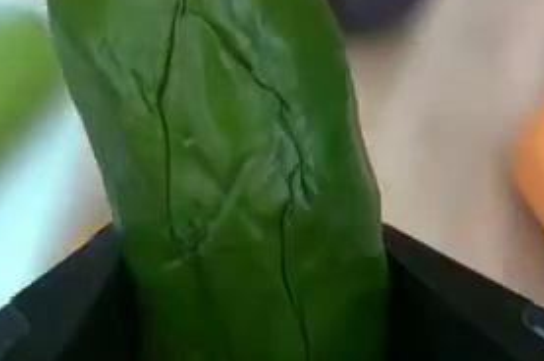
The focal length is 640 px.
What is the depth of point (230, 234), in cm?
7.8
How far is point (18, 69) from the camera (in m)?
0.28
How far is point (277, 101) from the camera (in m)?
0.08
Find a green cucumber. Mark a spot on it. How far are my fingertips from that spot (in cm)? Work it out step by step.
Where the fingertips would meet: pixel (253, 258), depth ≈ 11.0 cm
Green cucumber: pixel (191, 18), depth ≈ 7.4 cm
Forward = object depth - fingertip depth = 7.4 - 11.0 = -3.6 cm
Right of the fingertips ≈ -1.0 cm
Down from the fingertips ≈ -3.4 cm
Total distance = √(forward² + right² + down²) = √((-3.6)² + (-1.0)² + (-3.4)²) = 5.1 cm
